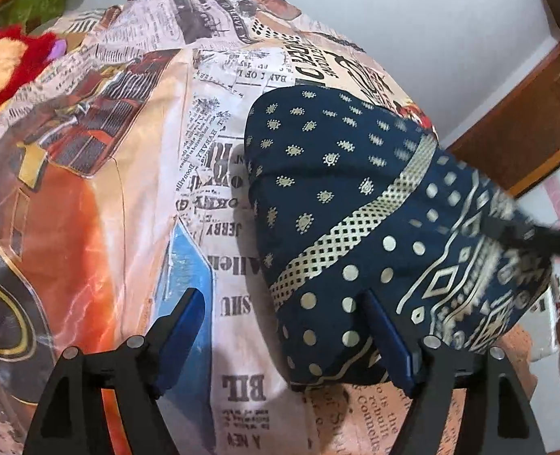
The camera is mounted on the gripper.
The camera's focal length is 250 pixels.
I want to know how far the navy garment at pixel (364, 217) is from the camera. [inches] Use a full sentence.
The navy garment at pixel (364, 217) appears at a camera distance of 5.4 in.
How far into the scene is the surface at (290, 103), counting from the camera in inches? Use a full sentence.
In this image, the depth of the surface at (290, 103) is roughly 7.5 in.
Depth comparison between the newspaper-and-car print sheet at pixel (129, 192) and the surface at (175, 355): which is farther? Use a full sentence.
Between the newspaper-and-car print sheet at pixel (129, 192) and the surface at (175, 355), the greater distance from the camera belongs to the newspaper-and-car print sheet at pixel (129, 192).
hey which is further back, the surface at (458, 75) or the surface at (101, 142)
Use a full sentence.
Comparing the surface at (458, 75) with the surface at (101, 142), the object at greater depth is the surface at (458, 75).
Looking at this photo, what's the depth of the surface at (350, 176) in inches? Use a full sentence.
Seen from the camera, the surface at (350, 176) lies at a depth of 6.0 in.
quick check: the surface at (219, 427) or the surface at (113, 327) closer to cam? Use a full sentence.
Of the two, the surface at (219, 427) and the surface at (113, 327), the one nearest the camera is the surface at (219, 427).
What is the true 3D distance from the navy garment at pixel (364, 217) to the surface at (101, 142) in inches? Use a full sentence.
The vector from the navy garment at pixel (364, 217) to the surface at (101, 142) has a length of 9.7 in.
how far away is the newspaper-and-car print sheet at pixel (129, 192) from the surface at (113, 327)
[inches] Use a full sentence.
distance from the surface at (113, 327) to the newspaper-and-car print sheet at pixel (129, 192) is roughly 4.9 in
